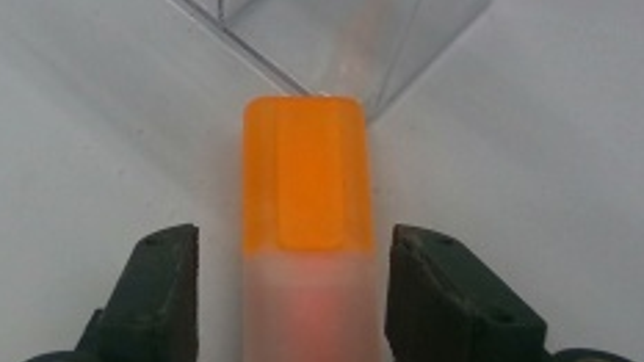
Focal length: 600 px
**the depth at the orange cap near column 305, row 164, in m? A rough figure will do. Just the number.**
0.12

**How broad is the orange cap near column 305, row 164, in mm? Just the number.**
24

